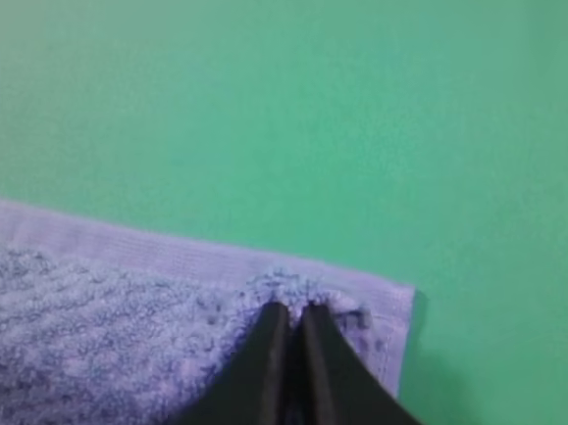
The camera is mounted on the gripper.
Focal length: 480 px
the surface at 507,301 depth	15.9 centimeters
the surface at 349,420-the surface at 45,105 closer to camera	The surface at 349,420
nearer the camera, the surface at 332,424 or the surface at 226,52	The surface at 332,424
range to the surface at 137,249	15.2 centimeters
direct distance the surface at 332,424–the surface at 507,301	11.0 centimeters
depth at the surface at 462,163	16.3 centimeters
